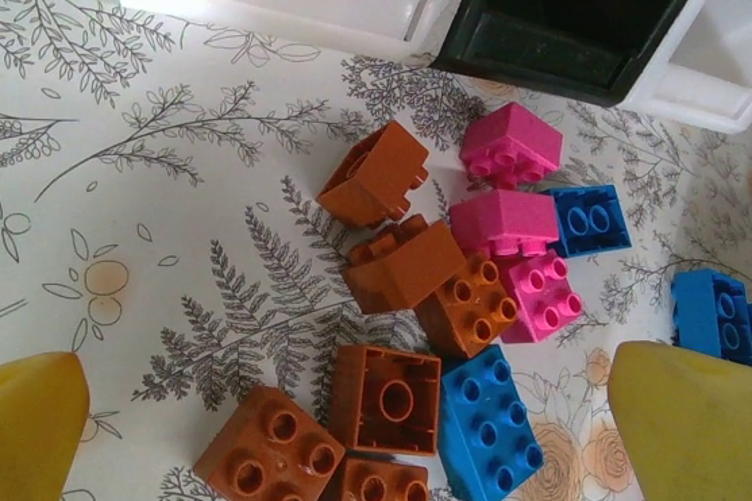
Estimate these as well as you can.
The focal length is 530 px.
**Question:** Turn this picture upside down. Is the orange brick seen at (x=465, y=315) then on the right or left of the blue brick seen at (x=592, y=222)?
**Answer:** right

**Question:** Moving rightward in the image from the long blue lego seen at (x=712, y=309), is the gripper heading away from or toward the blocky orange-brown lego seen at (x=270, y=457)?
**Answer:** away from

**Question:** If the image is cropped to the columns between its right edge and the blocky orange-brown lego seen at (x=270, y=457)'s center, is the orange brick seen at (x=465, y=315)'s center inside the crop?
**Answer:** yes

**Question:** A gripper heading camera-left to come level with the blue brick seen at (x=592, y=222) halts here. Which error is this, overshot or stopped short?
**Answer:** overshot

